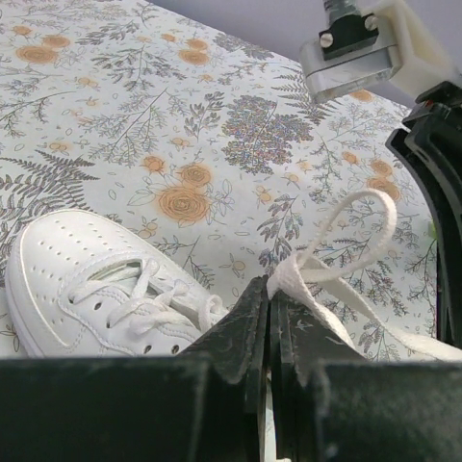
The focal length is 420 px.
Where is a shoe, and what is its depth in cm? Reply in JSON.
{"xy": [104, 300], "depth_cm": 20.5}
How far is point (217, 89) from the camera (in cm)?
50.4
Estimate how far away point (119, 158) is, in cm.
37.2
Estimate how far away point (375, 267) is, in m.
0.368
